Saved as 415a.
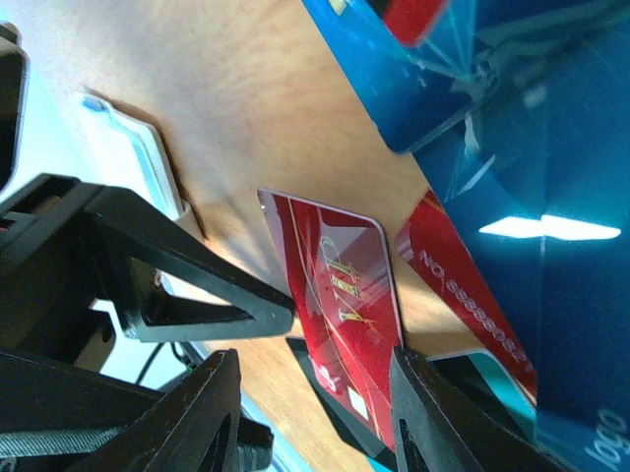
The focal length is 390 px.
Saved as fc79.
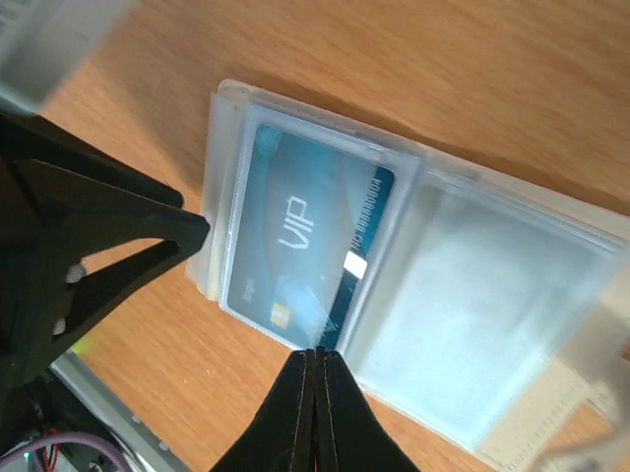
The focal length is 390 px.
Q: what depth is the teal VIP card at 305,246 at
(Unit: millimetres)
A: That's 147 millimeters.
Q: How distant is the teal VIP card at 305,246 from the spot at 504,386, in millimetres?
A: Looks like 86 millimeters.
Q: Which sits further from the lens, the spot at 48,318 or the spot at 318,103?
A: The spot at 318,103 is deeper.
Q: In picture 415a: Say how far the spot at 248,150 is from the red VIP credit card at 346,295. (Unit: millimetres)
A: Around 50 millimeters, point to point.
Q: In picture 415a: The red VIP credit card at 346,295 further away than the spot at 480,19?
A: Yes.
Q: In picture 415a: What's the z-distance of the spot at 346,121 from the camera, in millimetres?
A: 73 millimeters.
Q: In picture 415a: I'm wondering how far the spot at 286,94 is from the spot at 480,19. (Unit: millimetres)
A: Estimated: 50 millimeters.
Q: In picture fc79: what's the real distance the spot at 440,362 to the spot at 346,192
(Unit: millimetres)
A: Straight line: 71 millimeters.
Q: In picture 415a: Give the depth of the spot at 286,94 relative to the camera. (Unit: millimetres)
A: 85 millimeters.
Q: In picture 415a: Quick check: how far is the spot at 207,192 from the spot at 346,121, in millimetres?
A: approx 103 millimeters
